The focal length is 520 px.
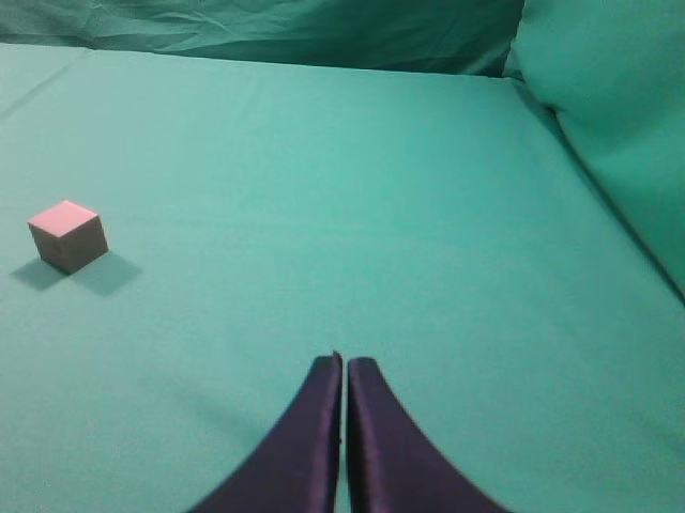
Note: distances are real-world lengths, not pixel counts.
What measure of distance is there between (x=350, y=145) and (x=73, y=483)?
33.5 cm

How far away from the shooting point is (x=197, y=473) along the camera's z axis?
23.4cm

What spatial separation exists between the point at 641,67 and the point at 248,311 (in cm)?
31.6

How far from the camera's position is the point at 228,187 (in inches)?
16.31

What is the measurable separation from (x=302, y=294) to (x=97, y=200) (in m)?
0.184

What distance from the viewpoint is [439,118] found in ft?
1.725

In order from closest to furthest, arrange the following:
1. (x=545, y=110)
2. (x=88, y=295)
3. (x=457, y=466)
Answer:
(x=457, y=466) → (x=88, y=295) → (x=545, y=110)

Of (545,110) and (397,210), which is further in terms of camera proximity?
(545,110)

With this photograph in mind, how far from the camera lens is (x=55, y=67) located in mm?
586

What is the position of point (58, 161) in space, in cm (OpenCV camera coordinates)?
(-23.5, -6.2, 43.4)

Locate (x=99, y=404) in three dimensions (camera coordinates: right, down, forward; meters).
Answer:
(-0.121, 0.082, 0.260)

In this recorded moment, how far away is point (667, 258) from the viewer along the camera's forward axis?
0.337 metres

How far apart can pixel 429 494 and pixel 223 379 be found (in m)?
0.223

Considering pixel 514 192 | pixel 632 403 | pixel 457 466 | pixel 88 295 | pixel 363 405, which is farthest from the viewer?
pixel 514 192

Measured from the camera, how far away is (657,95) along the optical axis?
354mm

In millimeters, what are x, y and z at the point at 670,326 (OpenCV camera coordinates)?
(193, 53, 314)

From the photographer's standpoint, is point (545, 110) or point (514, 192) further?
point (545, 110)

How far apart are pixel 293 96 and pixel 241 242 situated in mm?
245

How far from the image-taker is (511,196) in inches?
16.51

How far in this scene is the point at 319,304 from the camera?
0.318 metres

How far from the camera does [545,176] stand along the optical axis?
44.5 centimetres

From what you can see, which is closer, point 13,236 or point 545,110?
point 13,236

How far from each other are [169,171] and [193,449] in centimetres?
25.1
